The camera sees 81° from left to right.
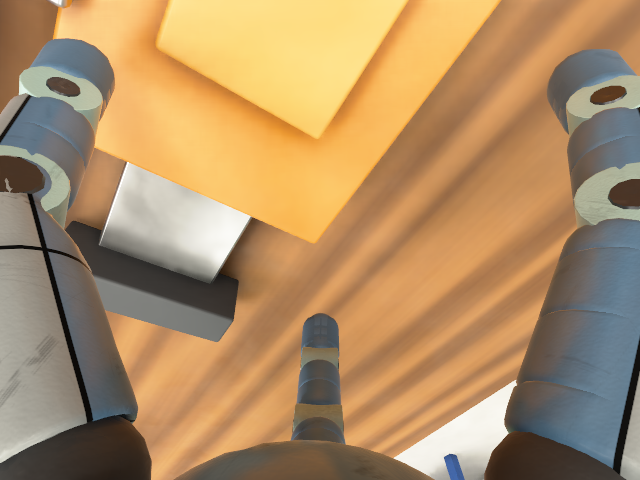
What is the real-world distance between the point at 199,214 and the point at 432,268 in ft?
0.502

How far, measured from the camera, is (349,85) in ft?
0.406

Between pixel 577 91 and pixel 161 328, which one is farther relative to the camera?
pixel 161 328

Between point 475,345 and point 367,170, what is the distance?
221 millimetres

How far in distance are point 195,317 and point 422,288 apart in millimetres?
152

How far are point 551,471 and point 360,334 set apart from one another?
0.247 metres

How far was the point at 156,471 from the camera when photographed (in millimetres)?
413

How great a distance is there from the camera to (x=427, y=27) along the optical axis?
125 millimetres

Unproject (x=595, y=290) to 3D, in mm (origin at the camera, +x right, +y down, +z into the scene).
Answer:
(42, 8, 56)

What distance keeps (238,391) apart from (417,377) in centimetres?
15.9

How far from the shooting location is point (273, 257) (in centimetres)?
23.4

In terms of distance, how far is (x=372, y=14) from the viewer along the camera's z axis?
0.366 feet

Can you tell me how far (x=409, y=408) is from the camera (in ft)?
1.205

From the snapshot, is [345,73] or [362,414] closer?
[345,73]

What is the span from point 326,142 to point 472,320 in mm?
208

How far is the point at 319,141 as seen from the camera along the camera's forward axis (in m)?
0.148

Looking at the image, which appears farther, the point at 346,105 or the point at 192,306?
the point at 192,306

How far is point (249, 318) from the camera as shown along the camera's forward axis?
0.878ft

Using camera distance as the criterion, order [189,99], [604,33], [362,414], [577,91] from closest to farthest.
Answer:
[577,91], [189,99], [604,33], [362,414]

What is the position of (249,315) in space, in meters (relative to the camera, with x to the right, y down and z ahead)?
(-0.050, 0.054, 0.266)

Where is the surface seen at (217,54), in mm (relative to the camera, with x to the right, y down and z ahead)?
(-32, -57, 115)

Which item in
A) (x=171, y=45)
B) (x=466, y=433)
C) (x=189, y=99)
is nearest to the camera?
(x=171, y=45)

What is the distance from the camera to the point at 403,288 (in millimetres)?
260
